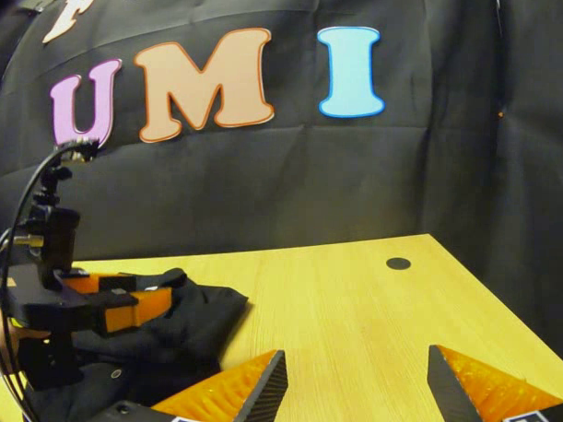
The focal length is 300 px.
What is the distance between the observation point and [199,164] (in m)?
0.775

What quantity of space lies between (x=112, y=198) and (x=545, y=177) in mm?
1227

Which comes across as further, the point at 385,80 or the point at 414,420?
the point at 385,80

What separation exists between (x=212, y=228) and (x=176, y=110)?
374mm

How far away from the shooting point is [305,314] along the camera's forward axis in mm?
499

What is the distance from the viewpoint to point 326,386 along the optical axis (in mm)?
323

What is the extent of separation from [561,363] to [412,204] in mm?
615

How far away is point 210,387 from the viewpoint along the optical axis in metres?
0.104

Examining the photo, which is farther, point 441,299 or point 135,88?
point 135,88

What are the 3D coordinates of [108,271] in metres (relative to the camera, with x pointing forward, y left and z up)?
(0.752, 0.508, -0.167)

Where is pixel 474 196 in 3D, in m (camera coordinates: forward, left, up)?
(0.796, -0.578, 0.068)

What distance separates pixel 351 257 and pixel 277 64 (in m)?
0.583

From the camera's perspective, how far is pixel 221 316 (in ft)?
1.589

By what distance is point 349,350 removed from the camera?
1.280 ft

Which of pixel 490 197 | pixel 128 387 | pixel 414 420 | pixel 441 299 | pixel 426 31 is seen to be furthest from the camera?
pixel 490 197

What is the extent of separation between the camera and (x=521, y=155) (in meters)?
0.678

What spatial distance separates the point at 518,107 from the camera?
2.149 ft

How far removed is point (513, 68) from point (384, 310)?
2.909 feet

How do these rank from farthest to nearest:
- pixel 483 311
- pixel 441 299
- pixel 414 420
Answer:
pixel 441 299, pixel 483 311, pixel 414 420

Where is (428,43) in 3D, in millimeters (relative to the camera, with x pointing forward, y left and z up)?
(674, -372, 564)

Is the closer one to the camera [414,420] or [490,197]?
[414,420]

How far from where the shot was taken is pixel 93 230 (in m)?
0.809

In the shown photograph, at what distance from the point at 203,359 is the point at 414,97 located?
824mm
